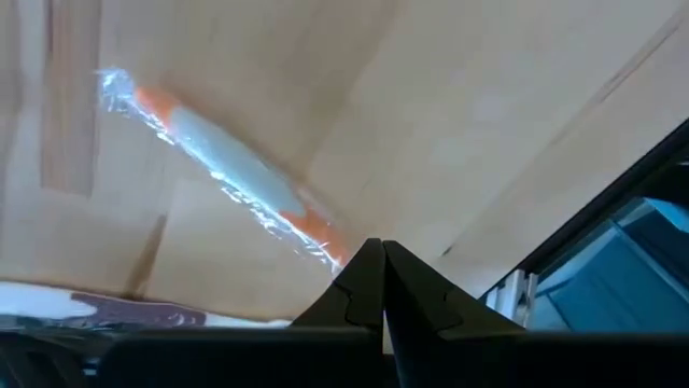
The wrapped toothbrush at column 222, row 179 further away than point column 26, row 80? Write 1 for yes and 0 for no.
1
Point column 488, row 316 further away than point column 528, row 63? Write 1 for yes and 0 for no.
0
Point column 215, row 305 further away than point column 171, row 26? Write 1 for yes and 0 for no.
1
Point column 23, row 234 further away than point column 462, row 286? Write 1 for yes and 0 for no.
0
